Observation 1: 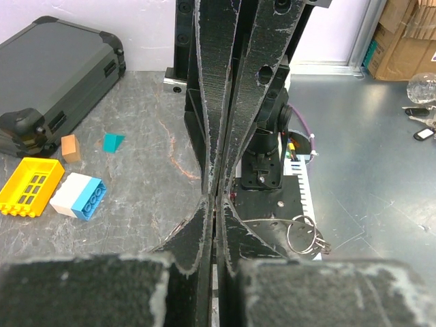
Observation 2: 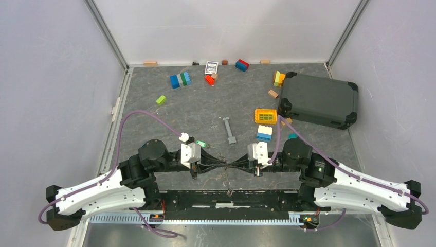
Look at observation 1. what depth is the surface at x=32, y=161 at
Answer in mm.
518
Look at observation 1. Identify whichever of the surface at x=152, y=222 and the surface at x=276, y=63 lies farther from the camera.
surface at x=152, y=222
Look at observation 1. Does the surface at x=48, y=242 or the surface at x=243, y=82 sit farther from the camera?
surface at x=48, y=242
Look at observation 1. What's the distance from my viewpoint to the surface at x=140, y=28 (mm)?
704
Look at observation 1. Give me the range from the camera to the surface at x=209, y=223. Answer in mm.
105
